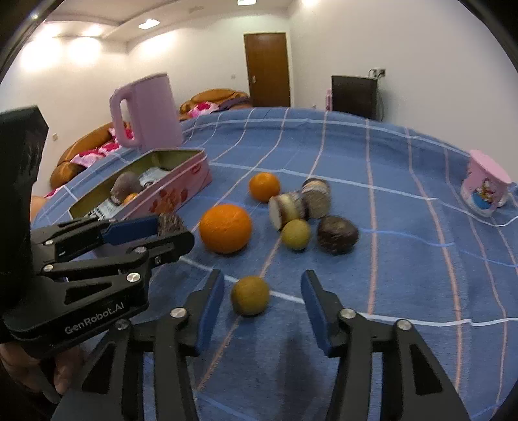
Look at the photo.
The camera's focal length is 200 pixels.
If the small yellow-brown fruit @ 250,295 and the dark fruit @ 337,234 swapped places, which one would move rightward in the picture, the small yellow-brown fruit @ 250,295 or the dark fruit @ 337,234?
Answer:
the small yellow-brown fruit
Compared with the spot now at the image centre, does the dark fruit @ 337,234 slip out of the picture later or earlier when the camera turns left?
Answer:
earlier
